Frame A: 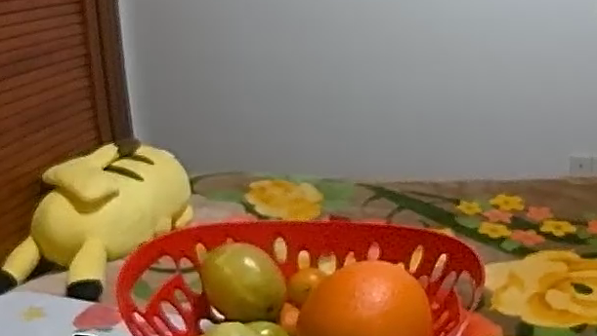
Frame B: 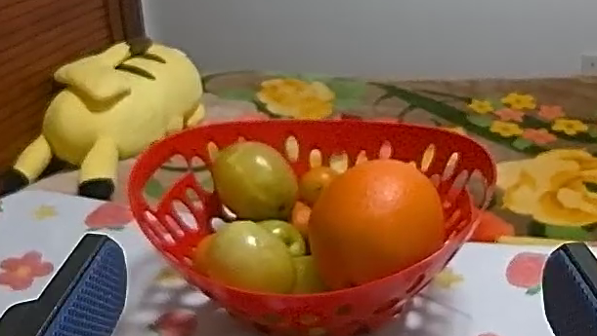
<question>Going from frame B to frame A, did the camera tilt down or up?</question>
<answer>up</answer>
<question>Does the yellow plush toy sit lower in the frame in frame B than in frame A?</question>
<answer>no</answer>
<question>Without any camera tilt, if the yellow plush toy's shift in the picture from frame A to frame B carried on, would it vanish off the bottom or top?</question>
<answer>top</answer>
